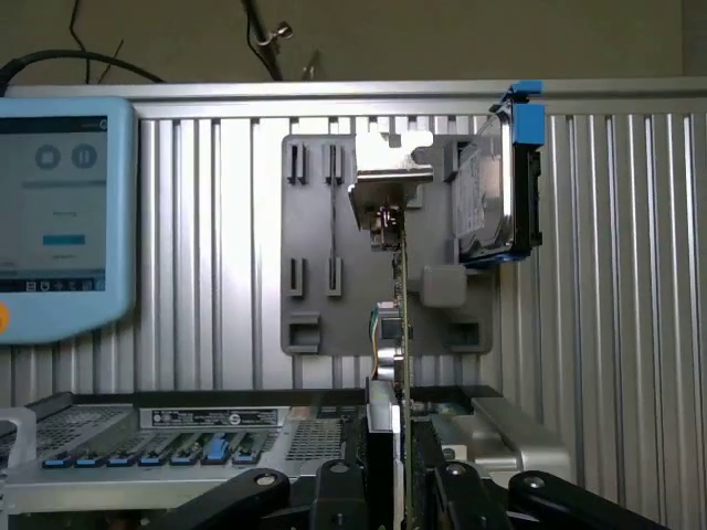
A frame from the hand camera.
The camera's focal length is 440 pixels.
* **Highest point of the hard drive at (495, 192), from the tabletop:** 6 inches
